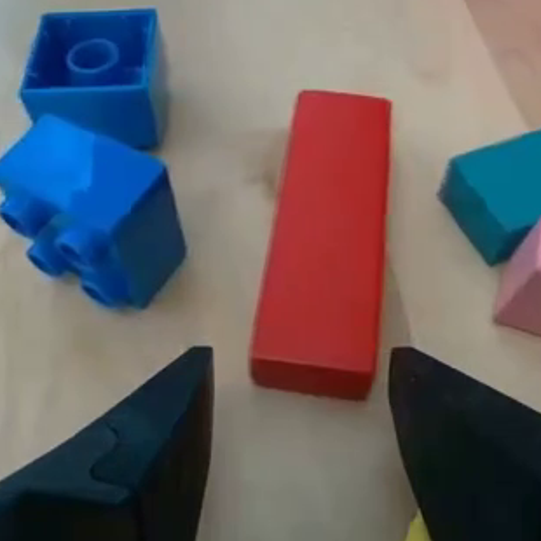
Operator: What's the actual width across the long red block at (315, 348)?
Robot: 2.4 centimetres
Operator: From the camera, how far is the long red block at (315, 348)?
Robot: 10.9 centimetres
